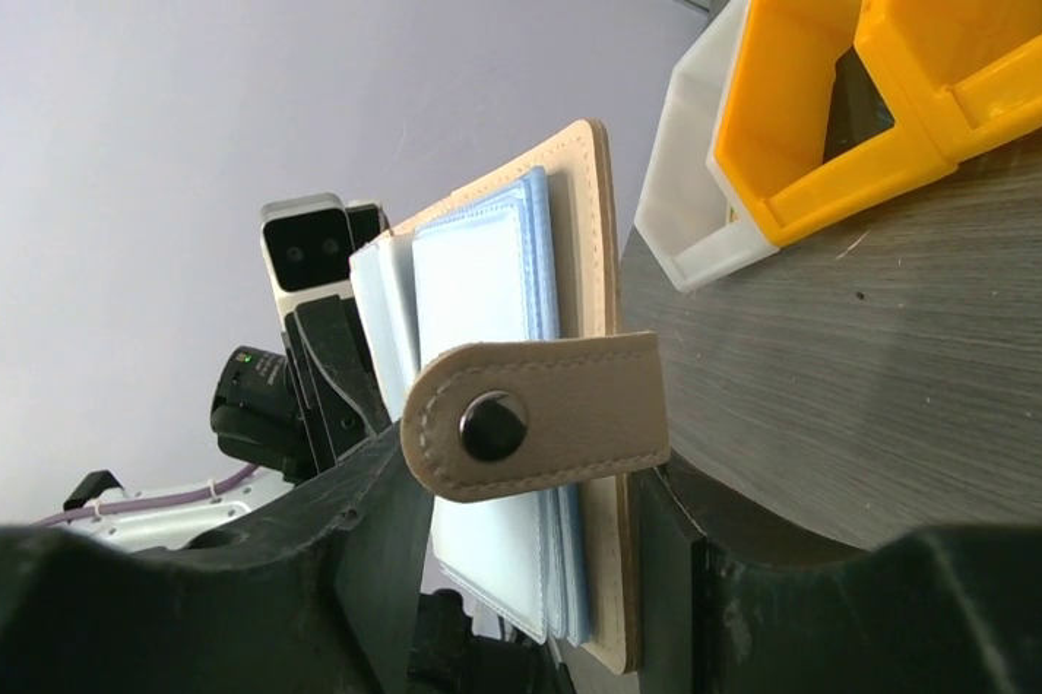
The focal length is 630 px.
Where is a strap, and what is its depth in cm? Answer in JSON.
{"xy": [580, 383], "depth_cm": 9.3}
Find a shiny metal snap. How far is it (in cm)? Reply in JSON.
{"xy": [494, 417], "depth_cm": 8.7}
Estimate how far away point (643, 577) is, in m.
0.101
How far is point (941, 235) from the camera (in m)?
0.289
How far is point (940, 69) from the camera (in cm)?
24.4
